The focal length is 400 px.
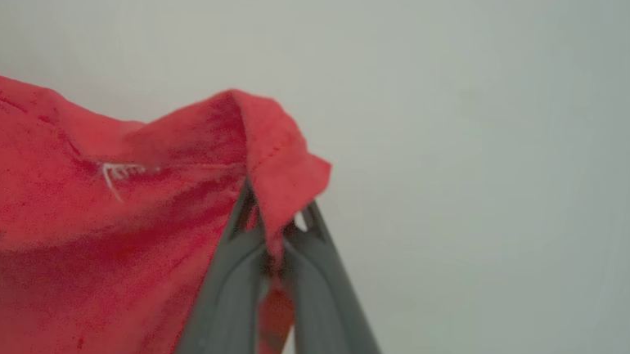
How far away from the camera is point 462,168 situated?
34.7 centimetres

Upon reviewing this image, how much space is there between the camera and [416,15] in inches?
12.79

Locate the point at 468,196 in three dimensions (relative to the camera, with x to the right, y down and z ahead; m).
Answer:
(0.127, 0.016, 0.351)

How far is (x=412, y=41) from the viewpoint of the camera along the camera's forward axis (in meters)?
0.329

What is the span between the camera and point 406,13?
325 mm

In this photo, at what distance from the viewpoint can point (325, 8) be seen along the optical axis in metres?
0.326

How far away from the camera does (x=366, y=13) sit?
0.325 m

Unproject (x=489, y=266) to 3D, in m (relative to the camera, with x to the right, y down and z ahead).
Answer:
(0.146, 0.075, 0.356)

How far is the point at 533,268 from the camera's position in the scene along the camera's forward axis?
0.346 meters

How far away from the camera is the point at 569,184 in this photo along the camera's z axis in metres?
0.348

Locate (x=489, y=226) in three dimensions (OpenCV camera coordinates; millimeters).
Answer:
(144, 40, 351)

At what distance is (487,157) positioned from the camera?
13.51 inches
